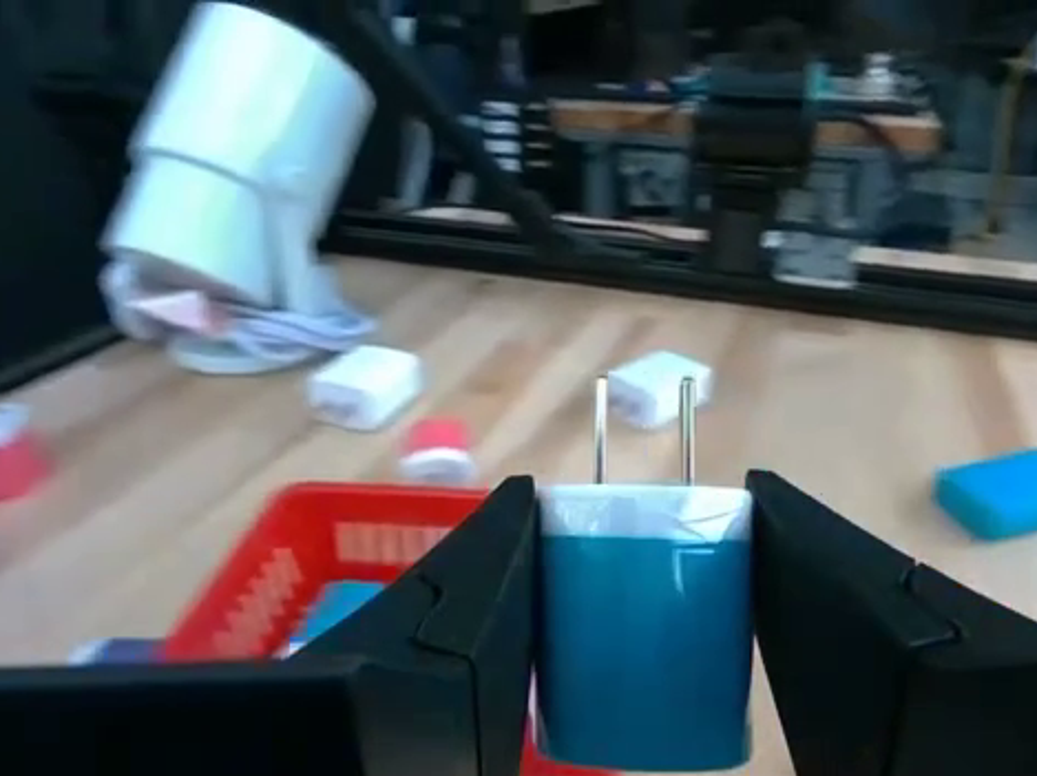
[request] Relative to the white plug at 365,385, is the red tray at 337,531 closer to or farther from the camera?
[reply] closer
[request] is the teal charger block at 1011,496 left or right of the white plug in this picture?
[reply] right
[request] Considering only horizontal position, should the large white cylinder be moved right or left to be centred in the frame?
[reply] right
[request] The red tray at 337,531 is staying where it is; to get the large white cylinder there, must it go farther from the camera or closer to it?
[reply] closer
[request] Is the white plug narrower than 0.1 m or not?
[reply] yes
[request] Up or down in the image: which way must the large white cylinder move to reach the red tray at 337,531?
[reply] down
